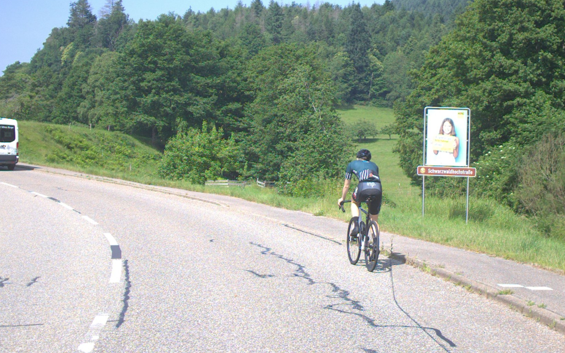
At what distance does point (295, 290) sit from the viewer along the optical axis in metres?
13.7

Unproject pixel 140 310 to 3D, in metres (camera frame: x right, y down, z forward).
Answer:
(-1.46, 1.37, 11.88)

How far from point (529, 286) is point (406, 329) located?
3.30m

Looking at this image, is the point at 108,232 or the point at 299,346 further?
the point at 108,232

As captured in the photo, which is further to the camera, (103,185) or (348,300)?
(103,185)

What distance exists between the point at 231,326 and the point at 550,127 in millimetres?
61689

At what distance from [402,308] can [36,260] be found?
7528mm

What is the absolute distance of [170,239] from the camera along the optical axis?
2159 cm

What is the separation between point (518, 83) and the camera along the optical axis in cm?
7406

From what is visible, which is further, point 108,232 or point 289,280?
point 108,232

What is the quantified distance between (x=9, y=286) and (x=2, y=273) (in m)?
1.53

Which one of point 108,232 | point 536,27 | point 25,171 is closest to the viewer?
point 108,232

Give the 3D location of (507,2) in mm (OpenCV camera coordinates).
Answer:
(14616, -11251, 75032)

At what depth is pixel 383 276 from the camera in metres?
15.3

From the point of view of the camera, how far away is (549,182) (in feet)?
207

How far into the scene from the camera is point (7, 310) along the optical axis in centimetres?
1204

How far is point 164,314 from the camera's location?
11603 mm

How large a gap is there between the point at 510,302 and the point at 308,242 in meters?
9.01

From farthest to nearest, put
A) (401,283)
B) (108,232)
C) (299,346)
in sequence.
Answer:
1. (108,232)
2. (401,283)
3. (299,346)

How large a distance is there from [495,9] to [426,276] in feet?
212

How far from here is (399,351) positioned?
940 centimetres

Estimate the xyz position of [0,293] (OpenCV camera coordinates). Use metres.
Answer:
(-3.29, 1.36, 13.47)

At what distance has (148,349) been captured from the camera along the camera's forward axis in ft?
31.3
